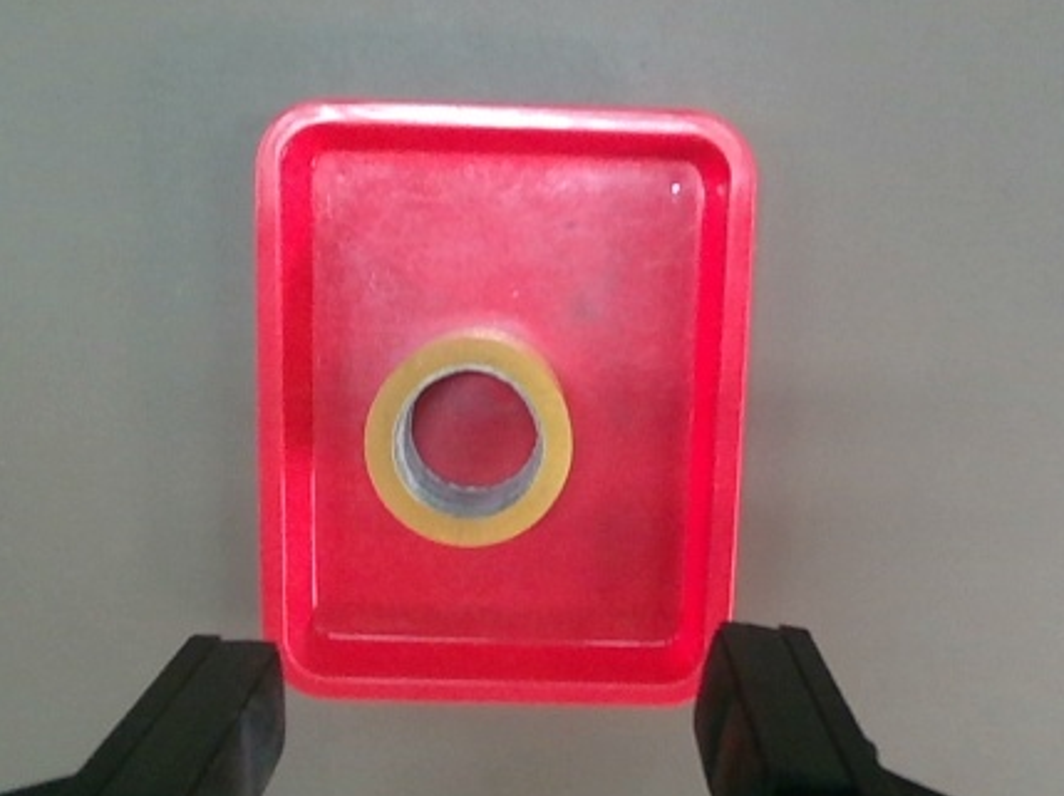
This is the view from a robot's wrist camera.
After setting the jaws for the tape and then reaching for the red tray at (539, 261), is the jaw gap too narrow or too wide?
too narrow
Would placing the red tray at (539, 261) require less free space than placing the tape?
no
